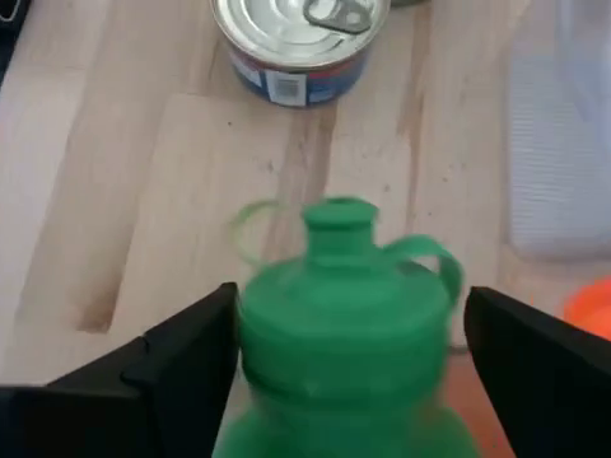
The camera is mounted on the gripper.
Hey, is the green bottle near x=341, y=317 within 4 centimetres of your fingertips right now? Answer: Yep.
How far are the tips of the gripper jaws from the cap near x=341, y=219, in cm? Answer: About 3.0 centimetres.
